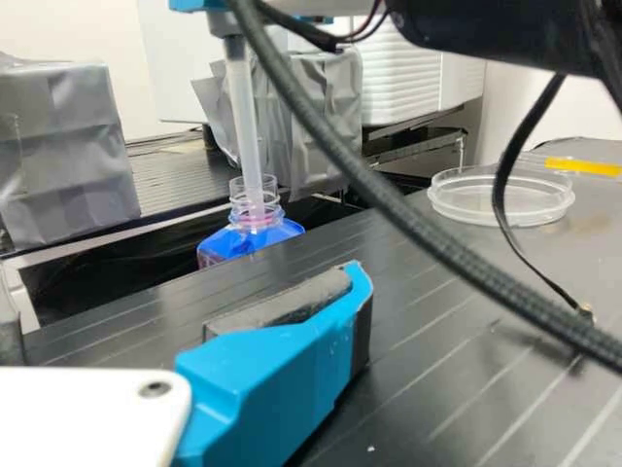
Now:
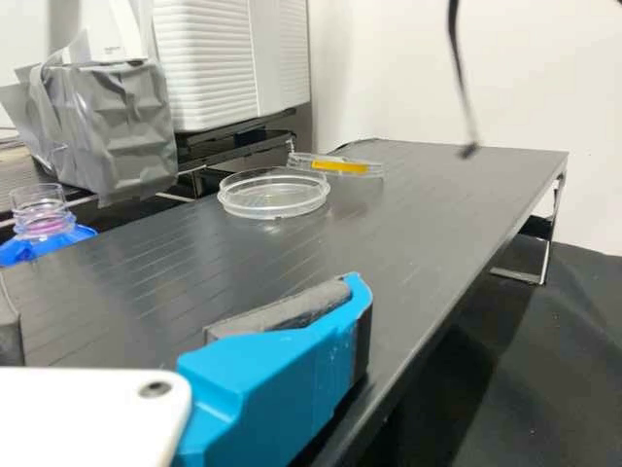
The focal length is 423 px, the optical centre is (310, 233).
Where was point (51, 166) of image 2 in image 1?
[236, 159]
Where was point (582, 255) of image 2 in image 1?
out of view
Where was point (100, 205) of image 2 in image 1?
[290, 199]
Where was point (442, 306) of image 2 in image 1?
out of view
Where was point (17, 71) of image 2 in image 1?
[211, 65]
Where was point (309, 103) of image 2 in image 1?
[481, 98]
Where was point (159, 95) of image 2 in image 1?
[354, 86]
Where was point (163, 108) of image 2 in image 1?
[356, 100]
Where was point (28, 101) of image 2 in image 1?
[221, 94]
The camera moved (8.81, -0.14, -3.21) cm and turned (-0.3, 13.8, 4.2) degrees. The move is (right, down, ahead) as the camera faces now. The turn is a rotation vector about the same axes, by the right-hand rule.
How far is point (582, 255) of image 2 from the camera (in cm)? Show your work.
In image 1: out of view, so can't triangulate
Depth ≈ 59.8 cm
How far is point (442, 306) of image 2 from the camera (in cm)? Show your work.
In image 1: out of view, so can't triangulate
Depth ≈ 20.2 cm
